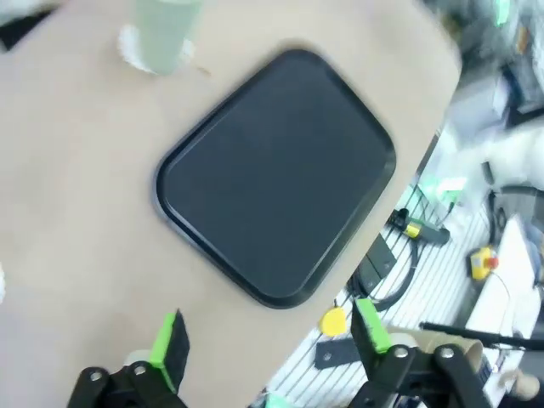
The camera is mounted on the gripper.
greater camera distance (point column 177, row 208, point column 501, row 75) ... point column 501, row 75
greater camera distance (point column 456, row 300, the tray located at column 276, row 174) ... point column 456, row 300
greater camera distance (point column 65, row 67, point column 25, row 361) ... point column 65, row 67
point column 177, row 208 ↔ the tray located at column 276, row 174 distance (millimeters) ... 138
